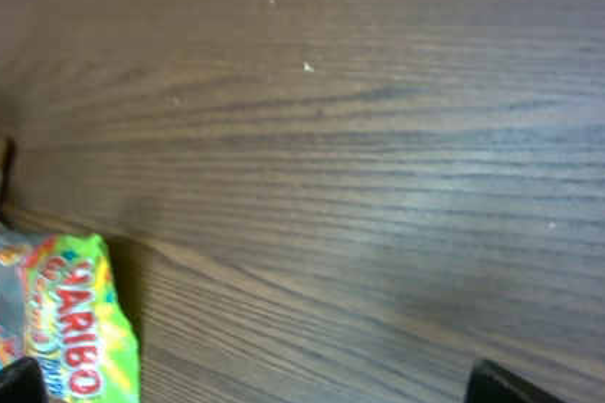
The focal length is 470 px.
Input: Would a small leftward shift of the gripper, as seen by the wrist camera, take it away from or toward the packet @ (41, 311)?
Output: toward
Input: To drop the packet @ (41, 311) out of the shot soonest, which way should the camera pan, left or right?
Output: right
